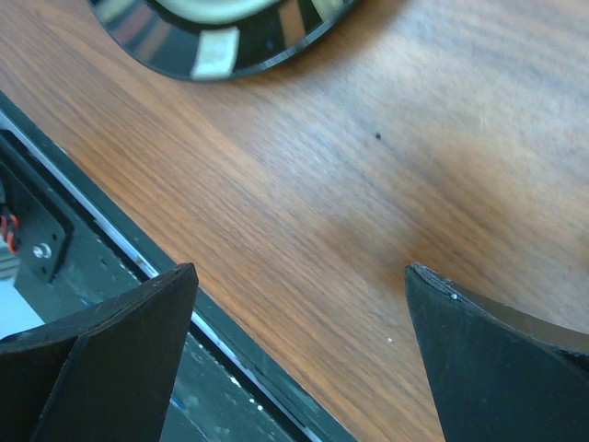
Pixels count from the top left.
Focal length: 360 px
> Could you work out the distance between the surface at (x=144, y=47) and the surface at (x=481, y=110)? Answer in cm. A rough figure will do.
19cm
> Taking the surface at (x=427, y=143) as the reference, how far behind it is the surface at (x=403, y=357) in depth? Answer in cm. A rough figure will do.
3cm
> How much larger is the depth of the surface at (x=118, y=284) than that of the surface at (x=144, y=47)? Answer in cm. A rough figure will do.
8cm
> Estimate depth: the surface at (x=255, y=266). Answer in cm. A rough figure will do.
23cm
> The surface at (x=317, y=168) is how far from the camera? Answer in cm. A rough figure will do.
20cm
